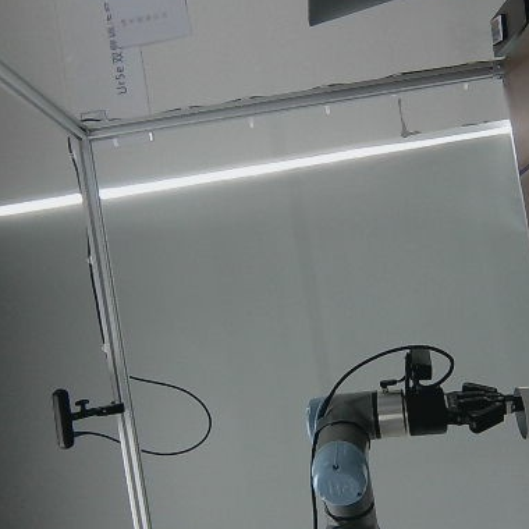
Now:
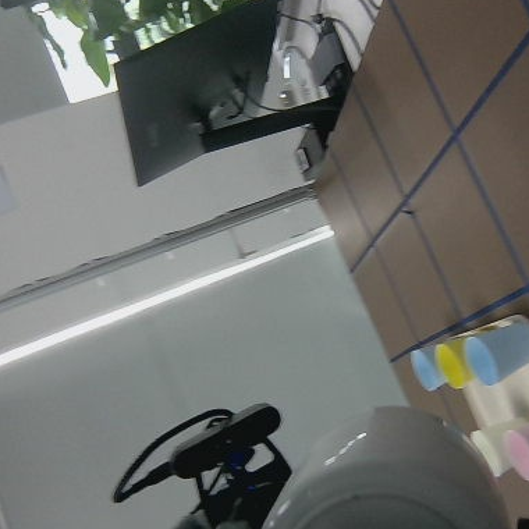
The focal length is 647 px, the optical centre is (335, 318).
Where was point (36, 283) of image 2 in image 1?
[188, 111]
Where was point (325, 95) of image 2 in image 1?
out of view
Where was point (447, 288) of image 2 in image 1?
out of view
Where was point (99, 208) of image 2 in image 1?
[271, 51]
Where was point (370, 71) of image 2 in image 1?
out of view
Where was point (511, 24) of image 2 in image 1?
out of view
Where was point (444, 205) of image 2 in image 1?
out of view
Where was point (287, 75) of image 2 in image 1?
out of view
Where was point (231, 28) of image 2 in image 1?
out of view
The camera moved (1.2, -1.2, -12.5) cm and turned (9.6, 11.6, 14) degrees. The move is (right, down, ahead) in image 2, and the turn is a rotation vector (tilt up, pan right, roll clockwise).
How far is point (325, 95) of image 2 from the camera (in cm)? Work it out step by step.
Same point in image 1: out of view, so can't triangulate
Estimated depth ≈ 143.2 cm
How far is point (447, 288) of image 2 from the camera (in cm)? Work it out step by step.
Same point in image 1: out of view, so can't triangulate
Estimated depth ≈ 112.0 cm
